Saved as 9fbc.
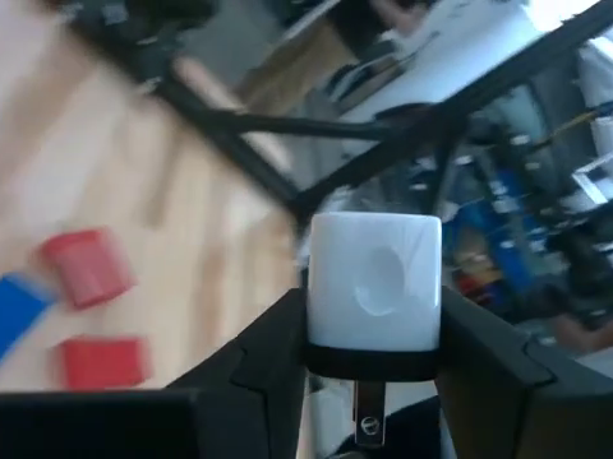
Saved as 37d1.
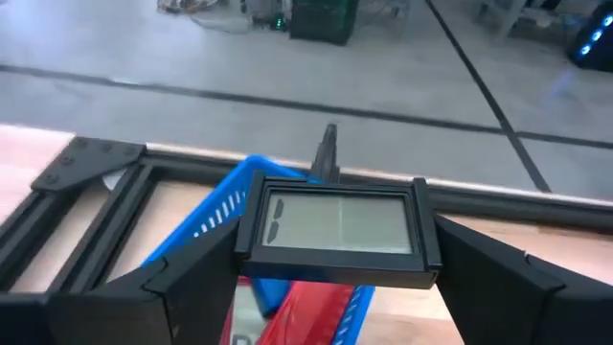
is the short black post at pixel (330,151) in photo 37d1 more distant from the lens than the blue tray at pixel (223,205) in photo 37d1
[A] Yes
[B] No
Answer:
A
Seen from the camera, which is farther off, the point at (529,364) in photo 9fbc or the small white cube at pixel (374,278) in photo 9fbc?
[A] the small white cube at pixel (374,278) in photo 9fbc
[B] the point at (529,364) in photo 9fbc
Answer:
A
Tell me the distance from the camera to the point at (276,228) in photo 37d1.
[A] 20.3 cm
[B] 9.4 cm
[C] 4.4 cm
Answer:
B
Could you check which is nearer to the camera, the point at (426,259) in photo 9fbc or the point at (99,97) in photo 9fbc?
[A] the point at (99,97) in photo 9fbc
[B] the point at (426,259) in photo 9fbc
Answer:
B
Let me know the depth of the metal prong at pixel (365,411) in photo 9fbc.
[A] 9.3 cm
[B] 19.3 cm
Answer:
A
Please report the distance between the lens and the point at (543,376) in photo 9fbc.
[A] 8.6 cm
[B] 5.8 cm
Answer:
B
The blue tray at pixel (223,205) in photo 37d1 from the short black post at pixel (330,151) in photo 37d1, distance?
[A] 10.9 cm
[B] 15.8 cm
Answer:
A
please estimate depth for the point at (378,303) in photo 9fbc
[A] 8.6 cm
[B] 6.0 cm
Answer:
A
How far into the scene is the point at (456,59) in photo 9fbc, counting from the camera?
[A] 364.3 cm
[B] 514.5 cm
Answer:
A
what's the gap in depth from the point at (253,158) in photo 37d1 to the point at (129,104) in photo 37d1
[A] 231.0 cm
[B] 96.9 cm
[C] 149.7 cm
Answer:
C
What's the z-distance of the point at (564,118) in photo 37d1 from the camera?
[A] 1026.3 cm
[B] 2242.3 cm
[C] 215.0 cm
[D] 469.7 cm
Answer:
C
